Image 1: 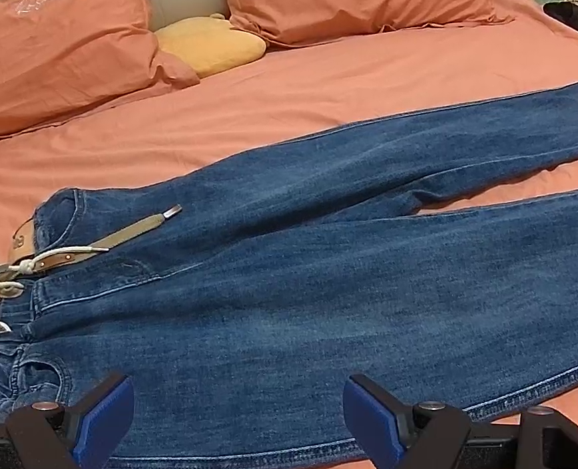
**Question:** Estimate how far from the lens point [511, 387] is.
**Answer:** About 13.6 in

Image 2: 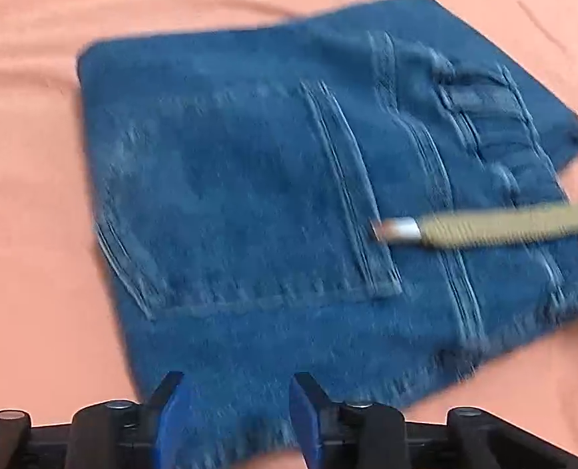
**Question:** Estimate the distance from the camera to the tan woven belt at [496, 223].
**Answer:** About 9.9 in

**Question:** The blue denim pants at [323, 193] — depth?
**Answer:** About 9.8 in

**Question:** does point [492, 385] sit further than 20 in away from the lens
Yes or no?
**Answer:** No

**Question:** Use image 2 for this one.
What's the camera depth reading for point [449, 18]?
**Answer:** About 17.5 in

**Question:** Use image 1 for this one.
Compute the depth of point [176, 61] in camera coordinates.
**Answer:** About 36.4 in

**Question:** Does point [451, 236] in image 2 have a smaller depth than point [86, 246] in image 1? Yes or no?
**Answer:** Yes

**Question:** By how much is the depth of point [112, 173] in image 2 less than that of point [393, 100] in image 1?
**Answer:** 19.6 in

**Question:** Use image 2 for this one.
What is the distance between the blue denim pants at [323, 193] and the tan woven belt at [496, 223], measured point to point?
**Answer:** About 3.8 in

